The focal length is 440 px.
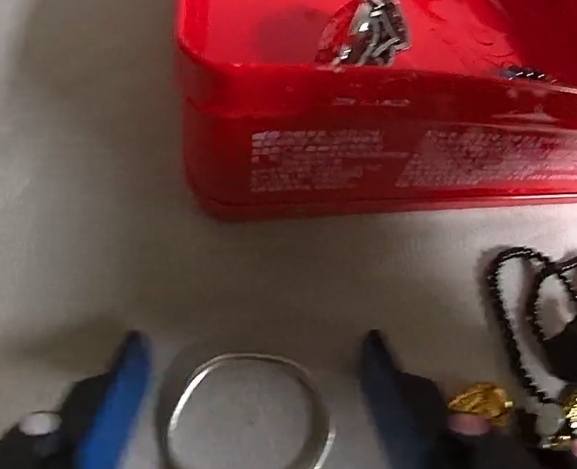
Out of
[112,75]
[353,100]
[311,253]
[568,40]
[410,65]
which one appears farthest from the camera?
[568,40]

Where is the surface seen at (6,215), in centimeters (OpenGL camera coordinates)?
(-9.8, 0.7, -12.9)

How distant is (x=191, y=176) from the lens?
13.0 cm

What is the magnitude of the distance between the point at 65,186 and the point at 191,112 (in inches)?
2.69

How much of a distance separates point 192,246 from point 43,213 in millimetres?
54

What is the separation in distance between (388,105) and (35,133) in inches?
5.08

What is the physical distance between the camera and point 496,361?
0.130m

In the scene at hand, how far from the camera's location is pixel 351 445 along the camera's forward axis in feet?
0.379

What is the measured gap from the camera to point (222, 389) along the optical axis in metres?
0.118

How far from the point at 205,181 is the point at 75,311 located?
0.185ft

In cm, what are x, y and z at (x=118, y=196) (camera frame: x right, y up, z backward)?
(-5.6, 1.3, -13.7)

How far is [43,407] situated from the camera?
0.352 feet

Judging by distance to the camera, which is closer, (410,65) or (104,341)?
(104,341)

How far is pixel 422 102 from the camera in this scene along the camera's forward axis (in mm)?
93

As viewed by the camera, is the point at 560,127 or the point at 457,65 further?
the point at 457,65

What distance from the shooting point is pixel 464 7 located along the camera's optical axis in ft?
0.685

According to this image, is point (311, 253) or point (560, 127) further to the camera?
point (311, 253)

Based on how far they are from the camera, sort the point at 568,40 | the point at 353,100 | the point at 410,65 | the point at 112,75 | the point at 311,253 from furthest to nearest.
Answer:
the point at 568,40, the point at 410,65, the point at 112,75, the point at 311,253, the point at 353,100

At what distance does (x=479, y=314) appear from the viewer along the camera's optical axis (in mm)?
136

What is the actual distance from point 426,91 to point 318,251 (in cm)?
6.5

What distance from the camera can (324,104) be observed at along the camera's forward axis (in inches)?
3.58

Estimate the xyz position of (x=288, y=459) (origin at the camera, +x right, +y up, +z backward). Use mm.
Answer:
(1, -63, -112)

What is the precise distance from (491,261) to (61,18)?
0.702 feet
